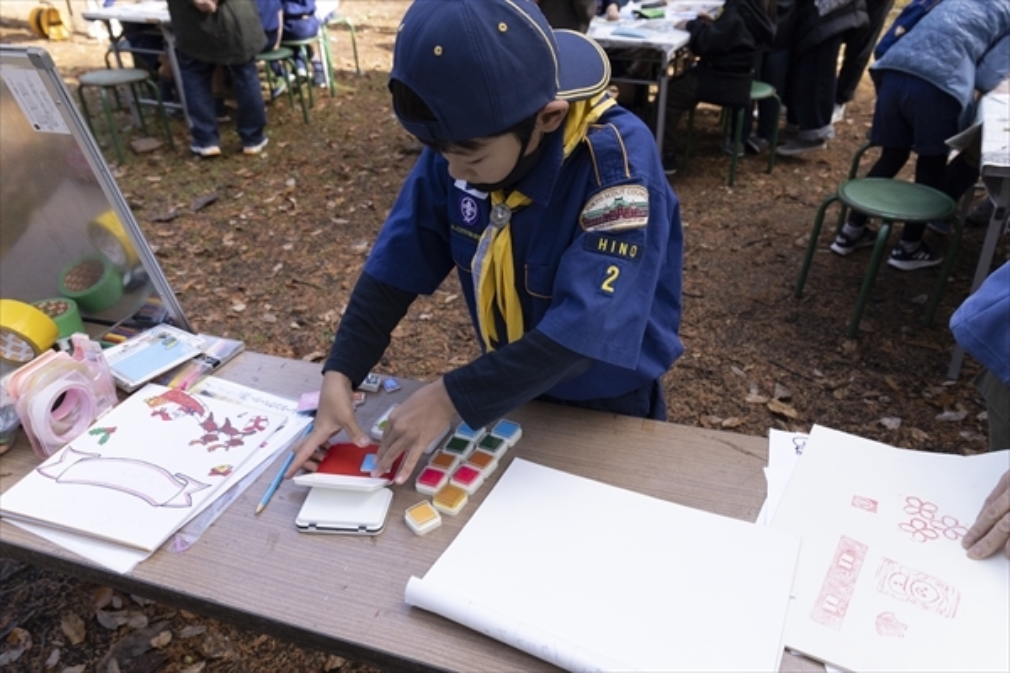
Question: Estimate how far from the lens the yellow neckerchief is. (in meters) Format: JSON
Answer: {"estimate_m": 1.169}

Question: Now find how far the yellow neckerchief at pixel (499, 236) is from the navy blue scout jacket at pixel (563, 251). (in meters) Format: JSON
Answer: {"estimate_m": 0.076}

